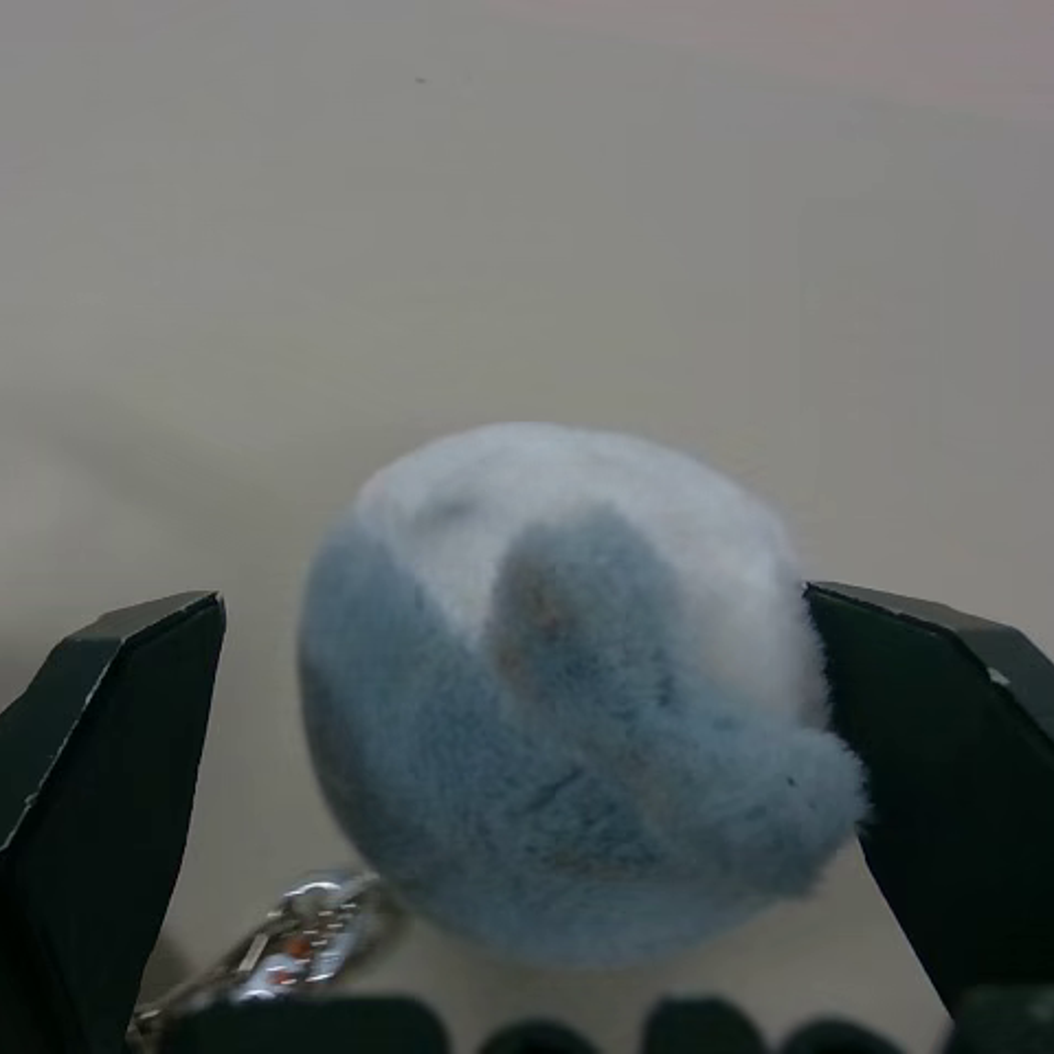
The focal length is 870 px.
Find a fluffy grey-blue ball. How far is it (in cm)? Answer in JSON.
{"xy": [561, 681], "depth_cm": 7.4}
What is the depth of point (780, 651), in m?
0.09
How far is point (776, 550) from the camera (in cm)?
9.6
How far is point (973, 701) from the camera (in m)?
0.07
